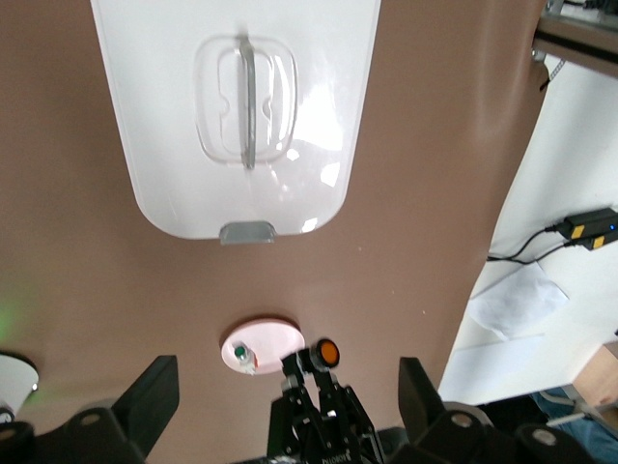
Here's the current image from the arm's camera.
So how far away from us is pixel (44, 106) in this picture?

Approx. 458 millimetres

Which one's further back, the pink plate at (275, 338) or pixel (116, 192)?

The pink plate at (275, 338)

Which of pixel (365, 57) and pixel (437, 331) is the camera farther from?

Pixel (437, 331)

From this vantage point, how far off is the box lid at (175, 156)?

Approx. 374 millimetres

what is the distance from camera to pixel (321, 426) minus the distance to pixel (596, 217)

Approx. -482 millimetres

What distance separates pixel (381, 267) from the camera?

Approx. 760 millimetres

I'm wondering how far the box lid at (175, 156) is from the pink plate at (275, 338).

Approx. 542 millimetres

